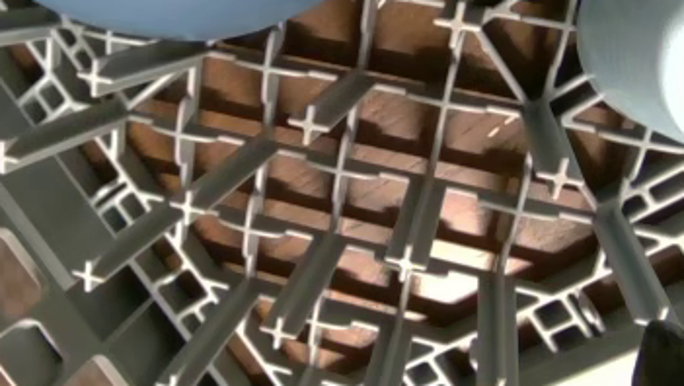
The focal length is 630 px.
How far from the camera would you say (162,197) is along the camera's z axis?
0.309m

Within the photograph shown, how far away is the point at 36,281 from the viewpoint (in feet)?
0.887

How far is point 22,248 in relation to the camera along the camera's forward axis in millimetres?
271

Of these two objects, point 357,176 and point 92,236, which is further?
point 92,236

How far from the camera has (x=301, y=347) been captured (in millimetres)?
326

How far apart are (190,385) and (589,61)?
18.6cm

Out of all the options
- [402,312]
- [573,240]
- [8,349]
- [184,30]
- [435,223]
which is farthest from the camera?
[402,312]

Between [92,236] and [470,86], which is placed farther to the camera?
[92,236]

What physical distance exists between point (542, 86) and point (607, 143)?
34 millimetres

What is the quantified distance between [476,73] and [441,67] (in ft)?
0.048

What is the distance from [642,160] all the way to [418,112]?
9.0 cm

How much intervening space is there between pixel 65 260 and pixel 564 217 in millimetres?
219

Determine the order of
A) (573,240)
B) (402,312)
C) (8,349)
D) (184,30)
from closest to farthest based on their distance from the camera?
(184,30) → (8,349) → (573,240) → (402,312)

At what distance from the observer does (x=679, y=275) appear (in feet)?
0.887

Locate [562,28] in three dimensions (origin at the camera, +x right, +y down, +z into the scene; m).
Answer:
(0.082, -0.062, 0.235)

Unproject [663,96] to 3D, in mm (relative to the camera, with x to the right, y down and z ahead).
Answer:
(77, -23, 154)

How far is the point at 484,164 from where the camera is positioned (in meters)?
0.278

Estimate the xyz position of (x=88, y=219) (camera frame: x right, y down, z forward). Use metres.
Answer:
(-0.125, 0.013, 0.309)

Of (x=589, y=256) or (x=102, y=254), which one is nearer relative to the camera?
(x=102, y=254)

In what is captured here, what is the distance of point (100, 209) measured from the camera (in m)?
0.313

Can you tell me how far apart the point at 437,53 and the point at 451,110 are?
2.6 centimetres

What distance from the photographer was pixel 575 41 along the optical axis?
0.238 meters

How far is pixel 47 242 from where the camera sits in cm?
28.3
